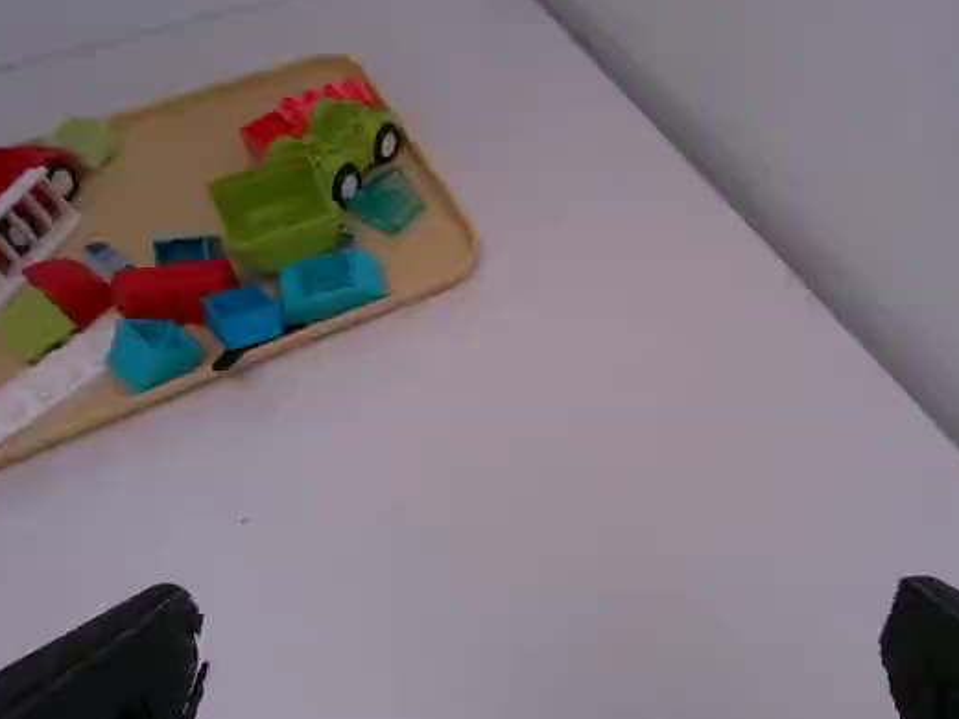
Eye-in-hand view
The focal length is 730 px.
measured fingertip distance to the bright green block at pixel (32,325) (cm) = 42
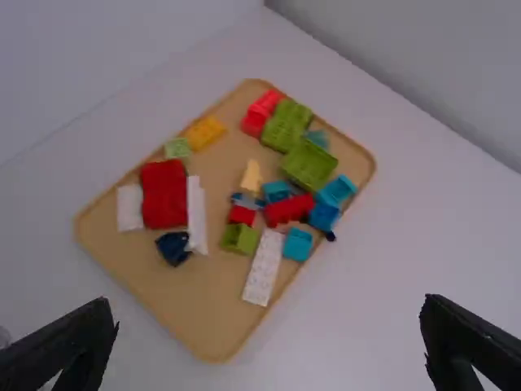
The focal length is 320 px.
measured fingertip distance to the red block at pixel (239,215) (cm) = 32
